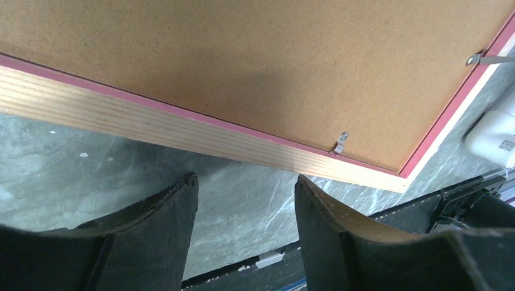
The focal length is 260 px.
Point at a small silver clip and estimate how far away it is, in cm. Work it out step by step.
Pixel: (338, 148)
Edge pixels: (335, 153), (346, 132)
Apparent span = √((346 − 335)² + (153 − 132)²) = 24 px
True span ≈ 1.6 cm
Depth = focal length × true span ÷ apparent span = 260 × 1.6 ÷ 24 = 17.3 cm
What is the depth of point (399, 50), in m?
0.164
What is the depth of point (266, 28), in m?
0.119
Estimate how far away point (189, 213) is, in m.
0.129
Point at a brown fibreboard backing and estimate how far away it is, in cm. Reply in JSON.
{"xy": [306, 70], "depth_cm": 13.9}
